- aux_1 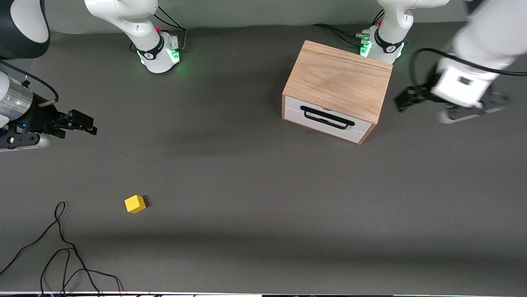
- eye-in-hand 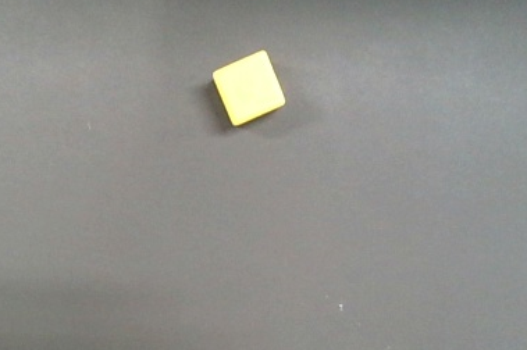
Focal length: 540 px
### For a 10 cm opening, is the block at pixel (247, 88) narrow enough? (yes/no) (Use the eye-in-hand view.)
yes

